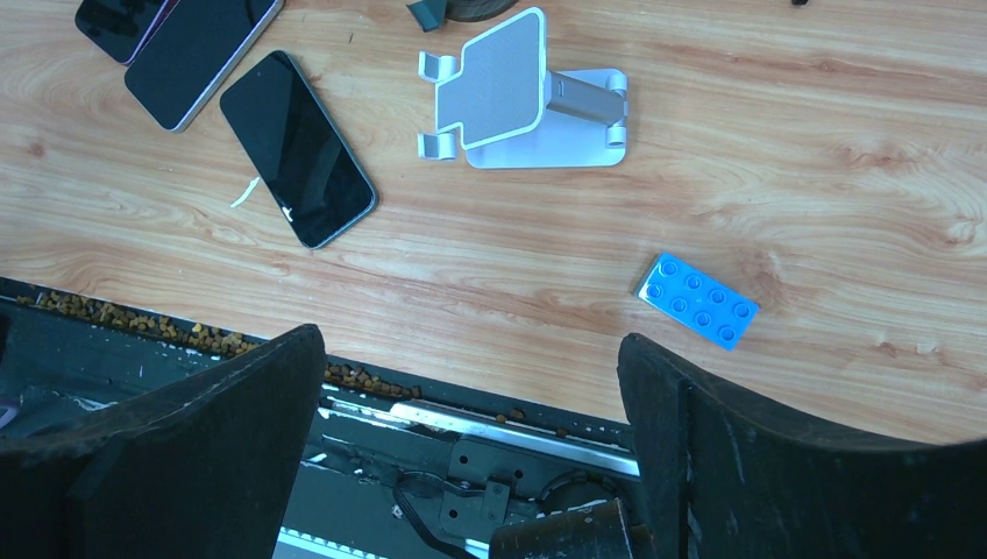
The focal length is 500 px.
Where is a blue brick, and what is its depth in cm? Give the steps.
Location: (680, 290)
Edge pixels: (648, 273), (745, 329)
Size in the image = sqrt((745 - 648)**2 + (329 - 273)**2) = 112 px
Actual size ~ 6.5 cm
Distance from the camera = focal length * actual size / size in the image = 500 * 6.5 / 112 = 29.0 cm
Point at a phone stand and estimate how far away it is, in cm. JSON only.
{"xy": [539, 117], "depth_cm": 25.5}
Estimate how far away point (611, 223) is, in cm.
34.4
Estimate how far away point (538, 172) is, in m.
0.353
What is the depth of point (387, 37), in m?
0.374
